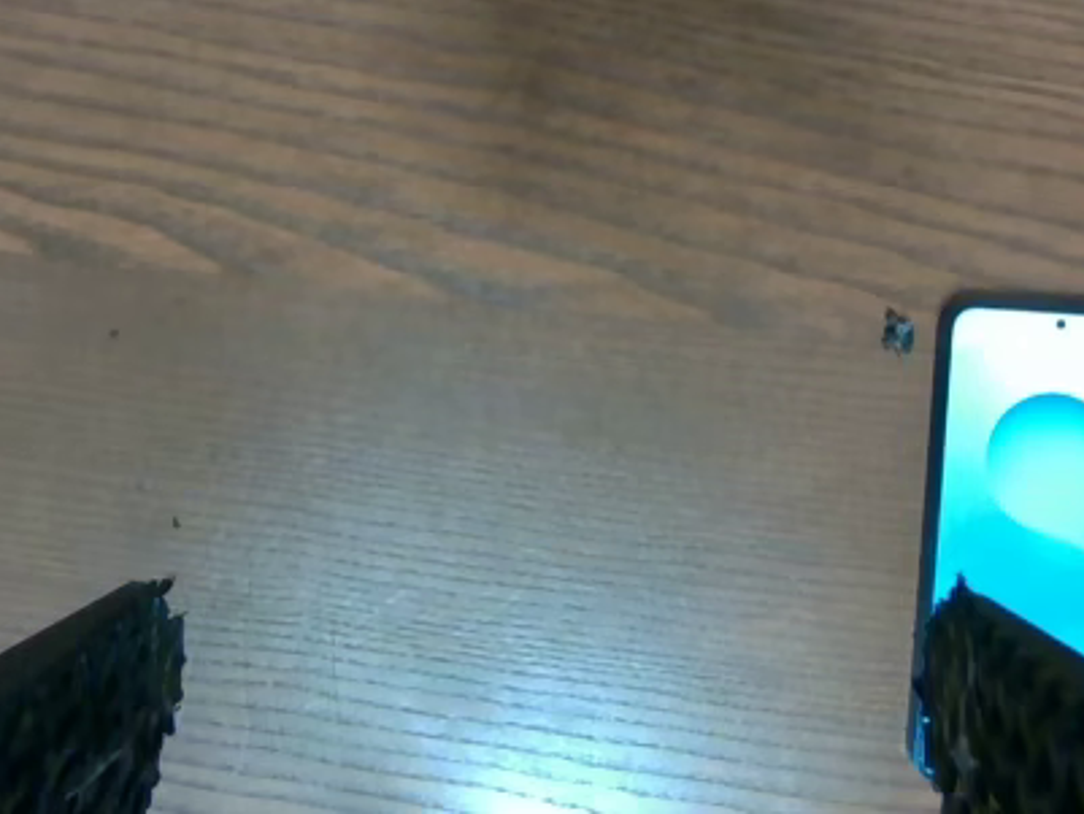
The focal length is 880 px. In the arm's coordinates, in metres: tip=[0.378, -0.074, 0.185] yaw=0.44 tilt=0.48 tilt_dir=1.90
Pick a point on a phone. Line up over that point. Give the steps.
Phone: pixel (1052, 363)
Where the gripper would land: (520, 445)
Error right in the image ≈ 0.171 m
Error up in the image ≈ 0.028 m
Image right, in the arm's axes = (cos(yaw), sin(yaw)) = (cos(0.44), sin(0.44)) = (0.905, 0.426)
Image up, in the arm's axes = (-sin(yaw), cos(yaw)) = (-0.426, 0.905)
Move = error right × image right + error up × image up = 0.171 × (0.905, 0.426) + 0.028 × (-0.426, 0.905) = (0.143, 0.098) m
Target = tip + move = (0.378, -0.074) + (0.143, 0.098) = (0.521, 0.024) m
Distance to move = √(0.143² + 0.098²) = 0.173 m
Lined up already (within 0.02 m)? 0.173 ≥ 0.02, so no
